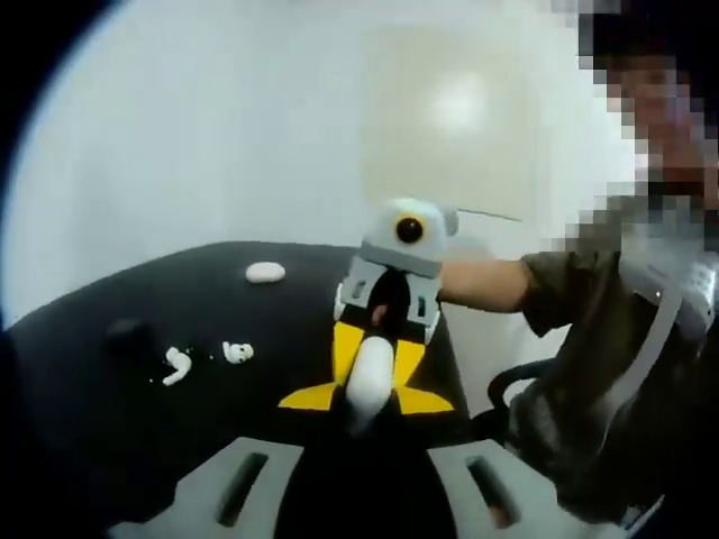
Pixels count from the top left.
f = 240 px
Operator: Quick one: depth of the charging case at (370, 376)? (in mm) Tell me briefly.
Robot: From where the picture was taken, the charging case at (370, 376) is about 101 mm away.
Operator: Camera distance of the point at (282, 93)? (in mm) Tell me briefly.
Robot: In this image, the depth of the point at (282, 93) is roughly 613 mm.
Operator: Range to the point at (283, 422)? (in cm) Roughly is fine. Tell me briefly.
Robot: The camera is separated from the point at (283, 422) by 7 cm.
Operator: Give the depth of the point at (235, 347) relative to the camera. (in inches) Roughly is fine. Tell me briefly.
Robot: The point at (235, 347) is at a depth of 6 in.
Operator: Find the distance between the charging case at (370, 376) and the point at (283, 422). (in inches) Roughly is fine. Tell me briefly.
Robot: Going straight from the charging case at (370, 376) to the point at (283, 422) covers 2 in.
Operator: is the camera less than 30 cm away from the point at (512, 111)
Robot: no
